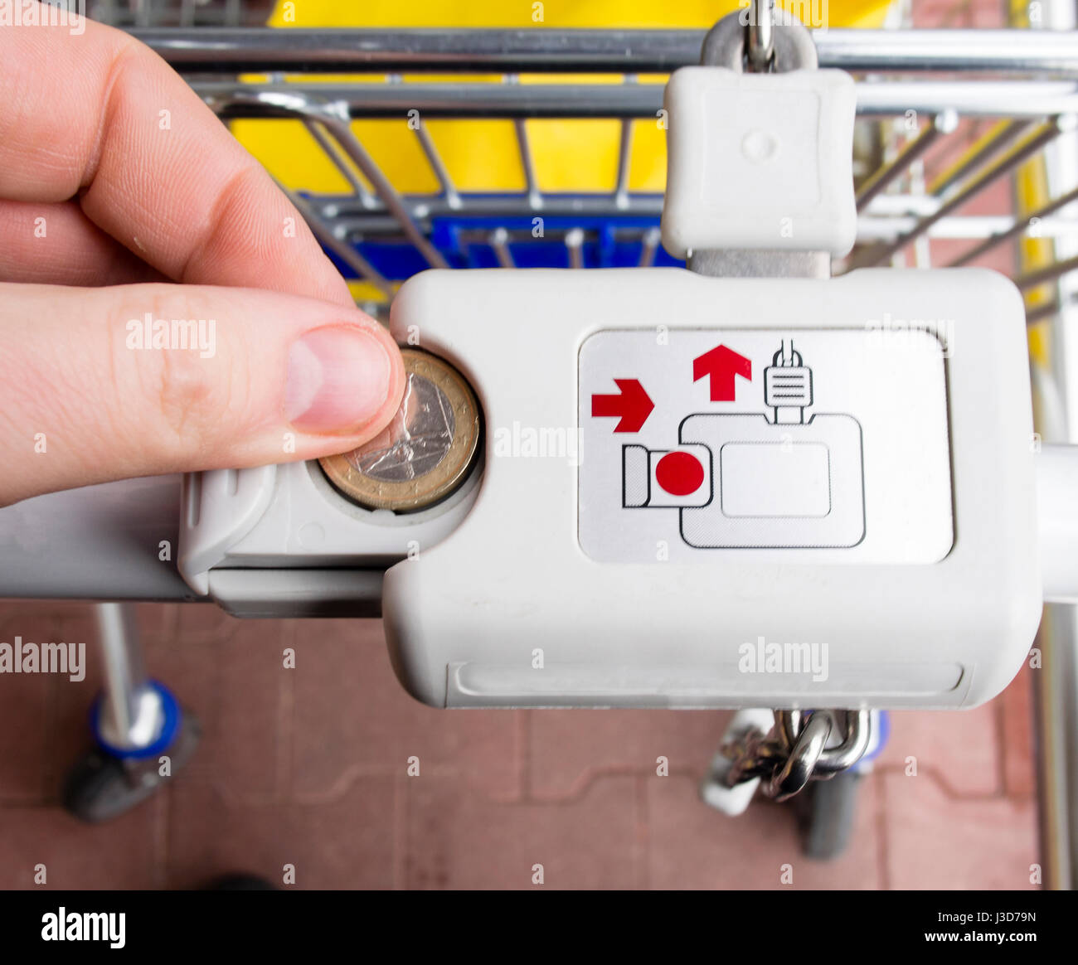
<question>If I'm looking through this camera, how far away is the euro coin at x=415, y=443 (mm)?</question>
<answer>I'd say 168 millimeters.</answer>
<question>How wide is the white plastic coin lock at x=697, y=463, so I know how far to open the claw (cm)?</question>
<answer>Somewhere near 12.1 centimeters.</answer>
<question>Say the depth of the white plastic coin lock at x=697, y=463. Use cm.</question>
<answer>16.0 centimeters or so.</answer>
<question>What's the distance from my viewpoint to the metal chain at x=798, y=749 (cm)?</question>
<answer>The camera is 17.5 centimeters from the metal chain at x=798, y=749.</answer>
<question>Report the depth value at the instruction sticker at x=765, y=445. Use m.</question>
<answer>I'd estimate 0.160 meters.</answer>
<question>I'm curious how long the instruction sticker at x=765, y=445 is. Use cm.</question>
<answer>It measures roughly 5.1 centimeters.</answer>
